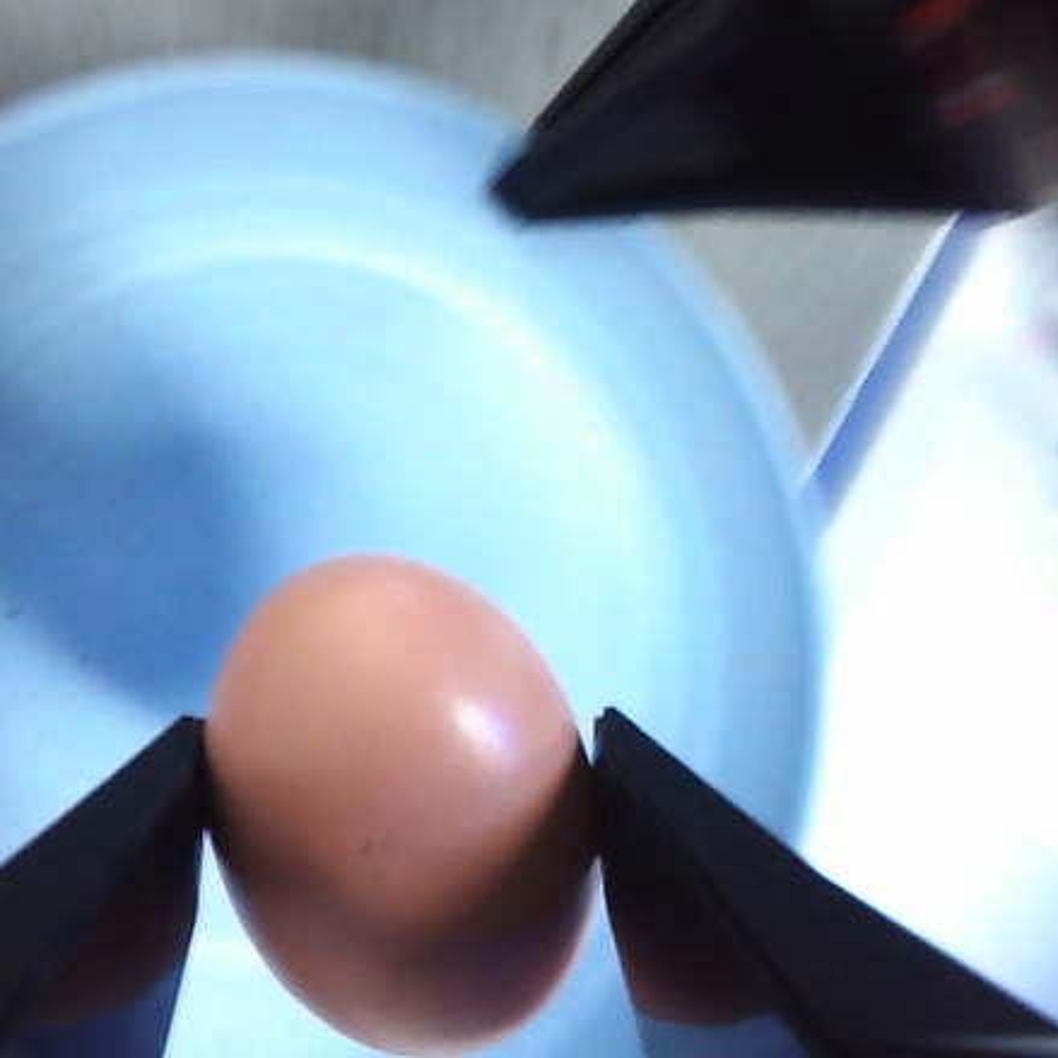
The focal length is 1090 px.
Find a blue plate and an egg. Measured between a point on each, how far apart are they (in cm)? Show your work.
Blue plate: at (201, 328), depth ≈ 21.4 cm
Egg: at (403, 815), depth ≈ 9.8 cm
Offset across the image ≈ 7.2 cm
Depth offset = 21.4 - 9.8 = 11.6 cm
Straight-line distance = √(offset across the image² + depth offset²) = √(7.2² + 11.6²) = 13.7 cm
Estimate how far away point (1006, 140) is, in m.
0.151
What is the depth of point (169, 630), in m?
0.212
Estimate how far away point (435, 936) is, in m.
0.099
